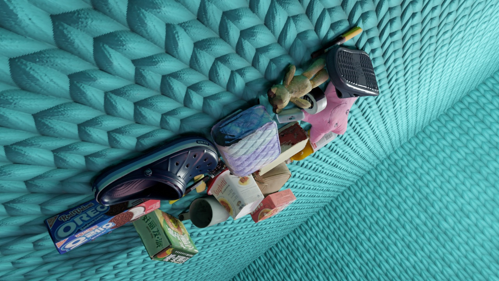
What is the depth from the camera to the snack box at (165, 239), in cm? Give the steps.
Edges: (153, 210), (182, 263)
Real size across the line of sight ≈ 15.9 cm
Size in pixels = √((182 - 153)² + (263 - 210)²) = 60 px
Focal length ≈ 360 px
Depth = focal length × real size / size in pixels = 360 × 15.9 / 60 = 95.4 cm
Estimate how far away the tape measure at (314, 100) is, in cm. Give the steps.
Edges: (304, 110), (324, 94)
Real size across the line of sight ≈ 6.1 cm
Size in pixels = √((324 - 304)² + (110 - 94)²) = 26 px
Depth = focal length × real size / size in pixels = 360 × 6.1 / 26 = 84.5 cm
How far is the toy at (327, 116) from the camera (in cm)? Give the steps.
Edges: (310, 142), (357, 98)
Real size across the line of sight ≈ 16.9 cm
Size in pixels = √((357 - 310)² + (142 - 98)²) = 64 px
Depth = focal length × real size / size in pixels = 360 × 16.9 / 64 = 95.1 cm
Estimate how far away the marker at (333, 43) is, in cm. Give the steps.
Edges: (311, 57), (361, 27)
Real size across the line of sight ≈ 12.1 cm
Size in pixels = √((361 - 311)² + (57 - 27)²) = 58 px
Depth = focal length × real size / size in pixels = 360 × 12.1 / 58 = 75.1 cm
